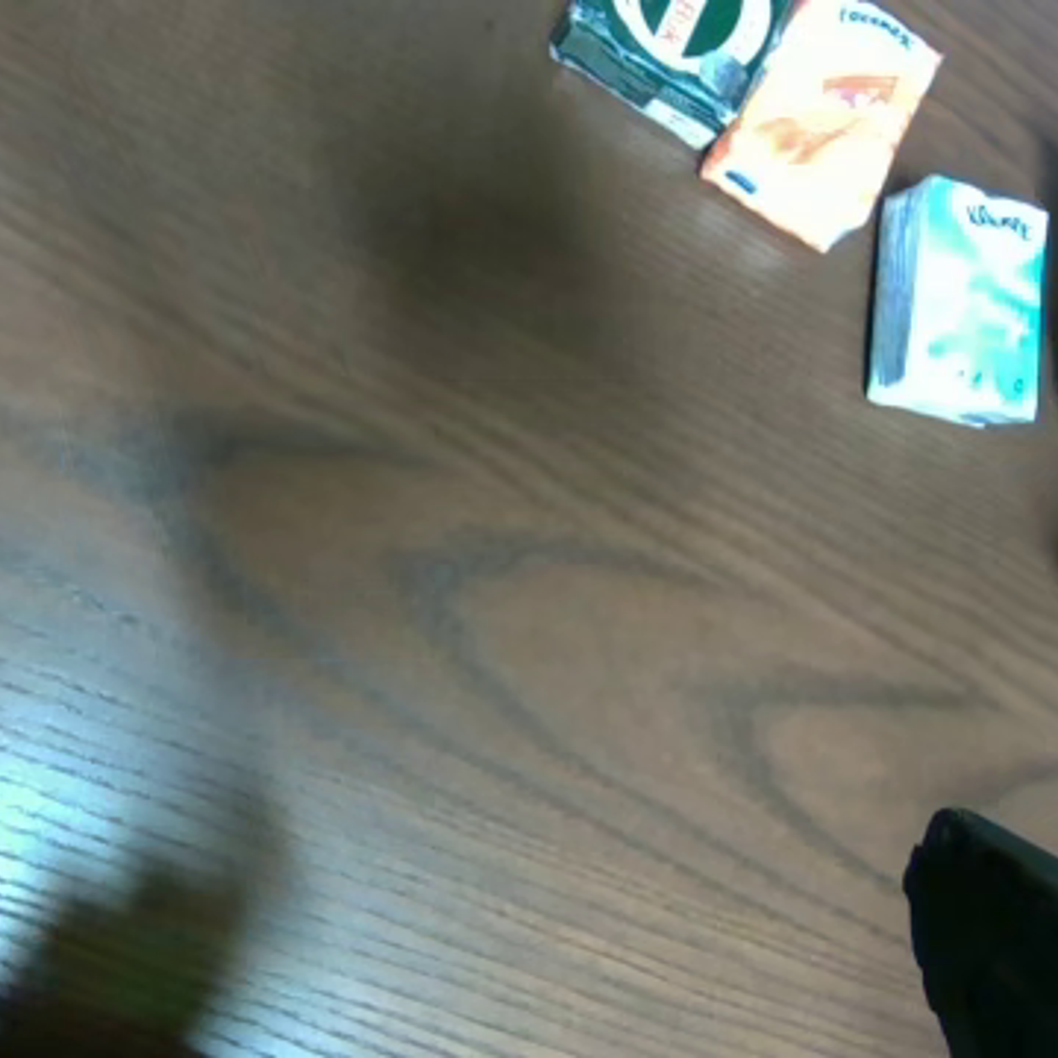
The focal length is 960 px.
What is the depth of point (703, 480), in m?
0.312
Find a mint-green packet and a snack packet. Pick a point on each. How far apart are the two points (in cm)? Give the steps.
Mint-green packet: at (674, 54), depth ≈ 29.0 cm
Snack packet: at (803, 151), depth ≈ 30.1 cm
Gap across the image ≈ 5.0 cm
Depth gap = 30.1 − 29.0 = 1.1 cm
Total distance = √(gap across the image² + depth gap²) = √(5.0² + 1.1²) = 5.1 cm
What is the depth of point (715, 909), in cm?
30.4
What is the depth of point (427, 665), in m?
0.284
